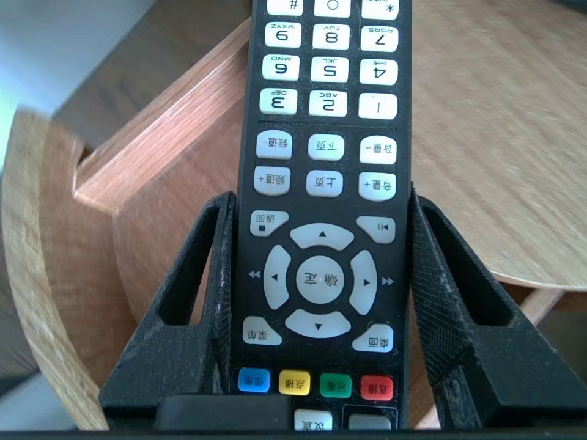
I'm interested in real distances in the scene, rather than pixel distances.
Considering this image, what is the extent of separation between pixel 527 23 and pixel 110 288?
0.34m

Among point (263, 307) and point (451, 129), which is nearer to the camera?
point (263, 307)

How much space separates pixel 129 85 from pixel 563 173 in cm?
82.8

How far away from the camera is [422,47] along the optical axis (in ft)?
0.85

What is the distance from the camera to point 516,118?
0.818 feet

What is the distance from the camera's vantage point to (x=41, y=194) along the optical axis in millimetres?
243

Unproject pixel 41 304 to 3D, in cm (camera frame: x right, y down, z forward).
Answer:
(-14.9, 5.0, 22.7)

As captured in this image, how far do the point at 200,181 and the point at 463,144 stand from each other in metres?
0.19

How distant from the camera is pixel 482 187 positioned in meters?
0.24

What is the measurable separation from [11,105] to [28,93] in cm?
3.5

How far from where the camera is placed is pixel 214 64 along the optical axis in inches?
10.49

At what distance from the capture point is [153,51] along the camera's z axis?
844 millimetres

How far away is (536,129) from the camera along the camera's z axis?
0.25m

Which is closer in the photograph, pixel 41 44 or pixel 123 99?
pixel 41 44

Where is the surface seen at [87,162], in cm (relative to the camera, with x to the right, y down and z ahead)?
(-14.7, -4.1, 27.5)

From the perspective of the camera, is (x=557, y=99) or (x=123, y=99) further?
(x=123, y=99)

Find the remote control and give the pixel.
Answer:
[324, 74]

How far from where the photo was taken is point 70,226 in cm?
26.4
